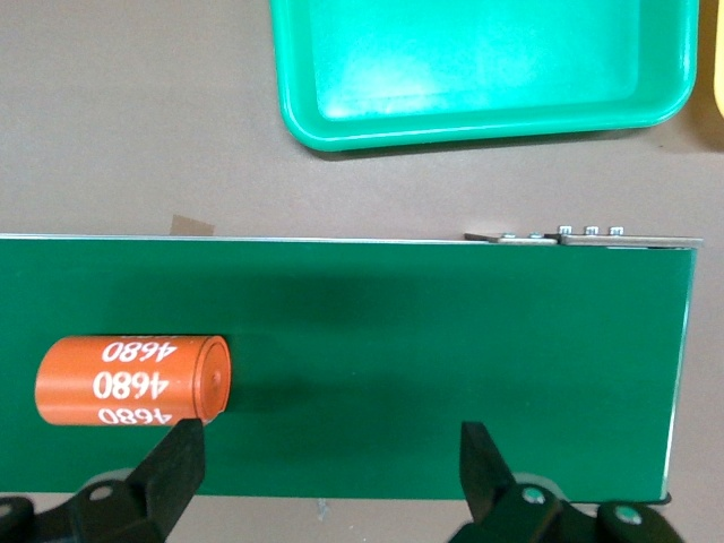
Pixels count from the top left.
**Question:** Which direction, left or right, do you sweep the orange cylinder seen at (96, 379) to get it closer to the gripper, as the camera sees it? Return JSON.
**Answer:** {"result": "right"}

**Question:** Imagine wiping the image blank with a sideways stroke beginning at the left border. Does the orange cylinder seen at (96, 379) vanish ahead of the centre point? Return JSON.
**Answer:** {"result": "yes"}

